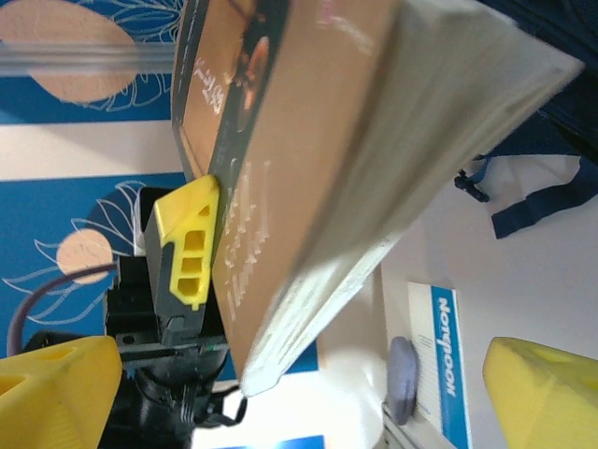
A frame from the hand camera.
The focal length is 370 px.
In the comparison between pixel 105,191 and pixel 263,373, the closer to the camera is pixel 263,373.
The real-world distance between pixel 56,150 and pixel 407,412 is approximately 79.0 cm.
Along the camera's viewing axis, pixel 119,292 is 20.7 cm out.
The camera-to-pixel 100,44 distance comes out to 69.1 cm.
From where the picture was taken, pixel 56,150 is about 70.1 cm away.
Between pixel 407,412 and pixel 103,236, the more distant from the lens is pixel 103,236.
